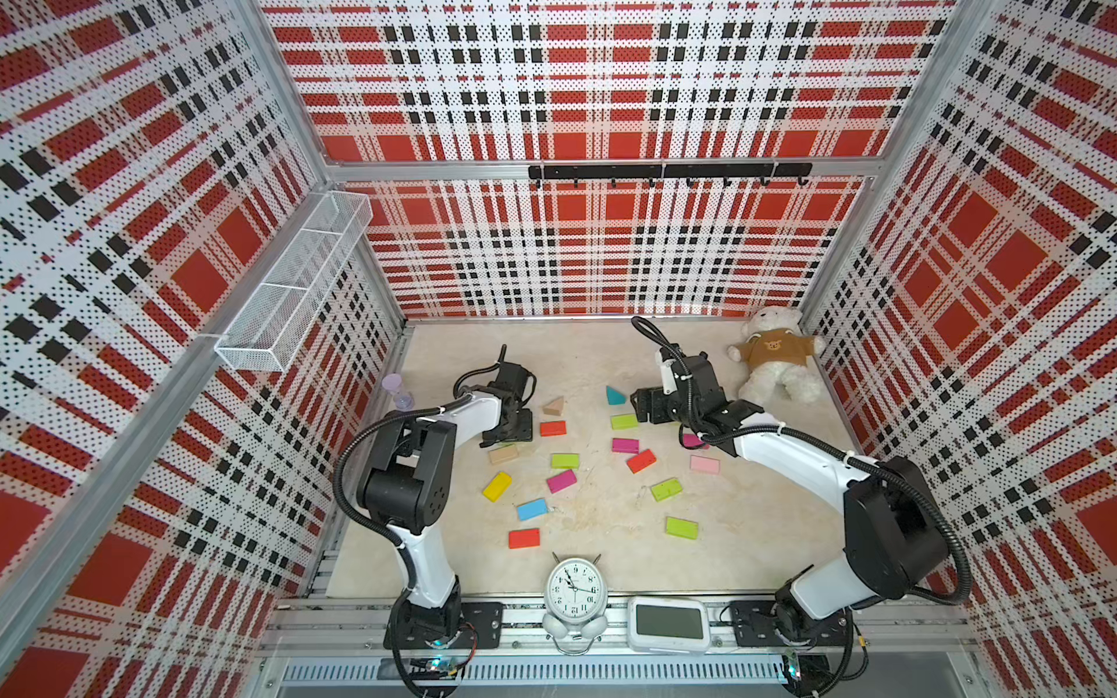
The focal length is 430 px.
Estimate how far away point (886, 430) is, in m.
0.941
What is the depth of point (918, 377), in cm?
85.0
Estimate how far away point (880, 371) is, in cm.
95.8
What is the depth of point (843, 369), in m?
1.099
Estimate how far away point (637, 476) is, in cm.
93.0
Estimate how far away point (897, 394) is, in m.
0.909
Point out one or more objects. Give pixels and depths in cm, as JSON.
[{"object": "blue rectangular block", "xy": [536, 508], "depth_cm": 88.4}, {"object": "red block", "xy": [523, 538], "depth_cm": 84.8}, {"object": "yellow rectangular block", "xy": [501, 482], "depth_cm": 91.6}, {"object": "magenta rectangular block", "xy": [557, 483], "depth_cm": 91.9}]
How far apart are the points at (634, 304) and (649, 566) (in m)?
0.726
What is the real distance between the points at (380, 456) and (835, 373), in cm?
110.5
